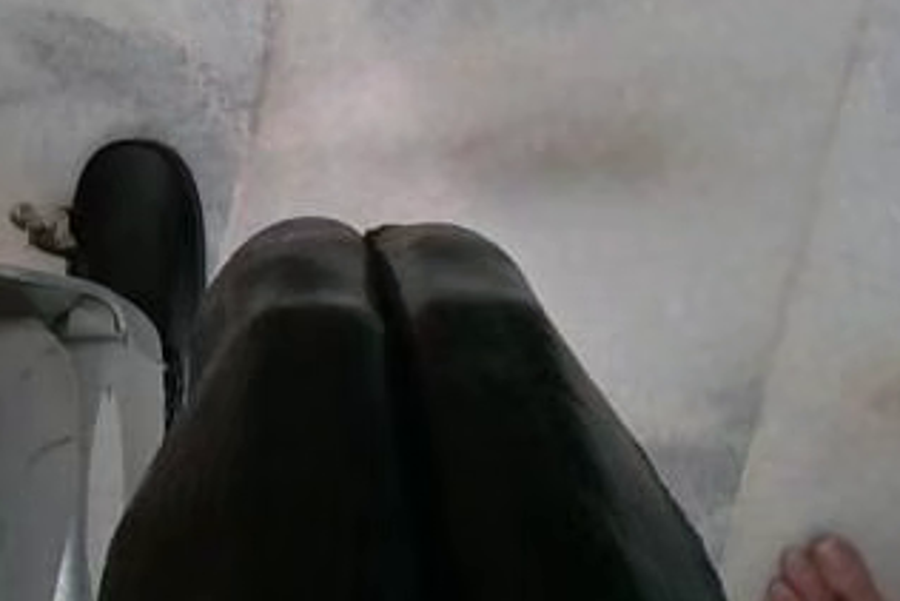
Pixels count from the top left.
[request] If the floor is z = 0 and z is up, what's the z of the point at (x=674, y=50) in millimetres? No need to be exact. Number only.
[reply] 0
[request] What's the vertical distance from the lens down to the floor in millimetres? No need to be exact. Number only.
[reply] 636
